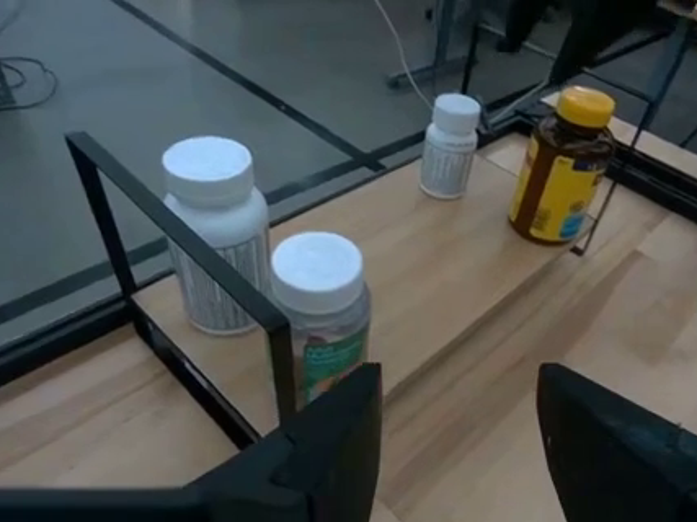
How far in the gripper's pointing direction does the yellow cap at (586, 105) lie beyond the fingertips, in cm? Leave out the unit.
36.2

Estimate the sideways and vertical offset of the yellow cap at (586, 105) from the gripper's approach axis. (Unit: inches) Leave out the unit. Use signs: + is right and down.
5.0, -2.3

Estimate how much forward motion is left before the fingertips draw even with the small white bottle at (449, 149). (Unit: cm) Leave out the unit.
43.1

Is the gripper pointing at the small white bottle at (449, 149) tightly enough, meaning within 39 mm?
Yes

